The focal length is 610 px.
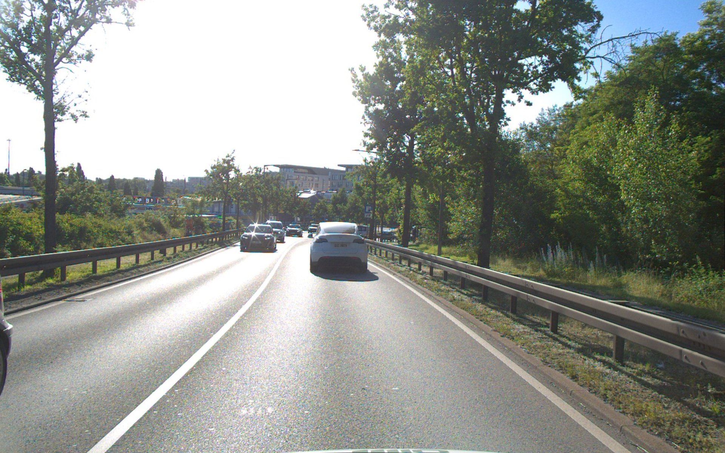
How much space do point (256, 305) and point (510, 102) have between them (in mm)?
8162

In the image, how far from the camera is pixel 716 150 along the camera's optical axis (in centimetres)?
2792

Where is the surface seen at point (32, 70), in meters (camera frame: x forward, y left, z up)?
(14.68, 8.08, 3.51)

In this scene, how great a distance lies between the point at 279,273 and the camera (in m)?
18.9

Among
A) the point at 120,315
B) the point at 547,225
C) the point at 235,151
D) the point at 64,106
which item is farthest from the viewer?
the point at 235,151

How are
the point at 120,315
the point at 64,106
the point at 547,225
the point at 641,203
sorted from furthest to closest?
1. the point at 547,225
2. the point at 641,203
3. the point at 64,106
4. the point at 120,315

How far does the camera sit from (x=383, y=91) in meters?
26.8

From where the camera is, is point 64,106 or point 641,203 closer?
point 64,106

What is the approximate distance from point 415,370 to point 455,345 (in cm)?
146

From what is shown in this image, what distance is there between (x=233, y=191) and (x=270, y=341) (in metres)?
44.3

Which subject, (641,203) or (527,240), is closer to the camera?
(641,203)

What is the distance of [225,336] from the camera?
836 cm

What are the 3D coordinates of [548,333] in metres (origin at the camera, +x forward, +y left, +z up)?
(8.49, -2.52, -1.47)

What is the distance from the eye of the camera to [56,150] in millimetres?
14554

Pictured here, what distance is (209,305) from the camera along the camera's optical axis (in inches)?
455

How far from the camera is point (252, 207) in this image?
74.3 meters

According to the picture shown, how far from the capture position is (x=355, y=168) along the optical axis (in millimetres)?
38590

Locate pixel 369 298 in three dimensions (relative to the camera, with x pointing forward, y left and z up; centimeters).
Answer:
(1271, -3, -151)

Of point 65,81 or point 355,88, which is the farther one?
point 355,88

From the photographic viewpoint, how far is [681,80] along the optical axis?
2920cm

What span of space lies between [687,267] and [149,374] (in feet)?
55.9

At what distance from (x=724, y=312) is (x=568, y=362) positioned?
22.3 ft

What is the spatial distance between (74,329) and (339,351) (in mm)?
4076
